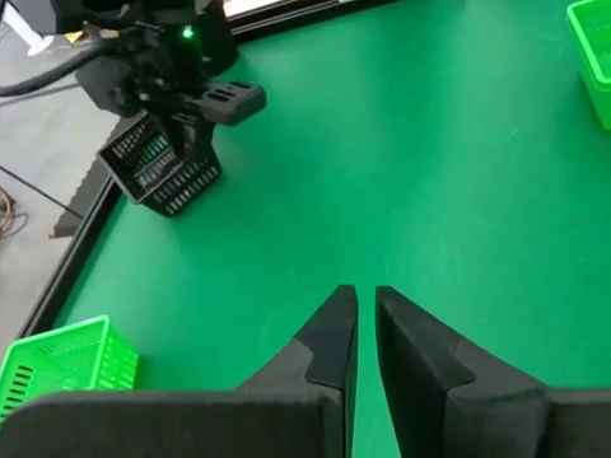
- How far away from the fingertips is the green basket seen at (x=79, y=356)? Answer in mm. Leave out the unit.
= 389
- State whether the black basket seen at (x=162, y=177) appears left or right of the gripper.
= left
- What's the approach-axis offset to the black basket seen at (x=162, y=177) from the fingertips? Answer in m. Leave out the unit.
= 0.361
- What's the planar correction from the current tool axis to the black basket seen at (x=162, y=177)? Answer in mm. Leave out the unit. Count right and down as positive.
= (-199, 43)
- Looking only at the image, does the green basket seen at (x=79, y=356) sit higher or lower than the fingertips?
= lower
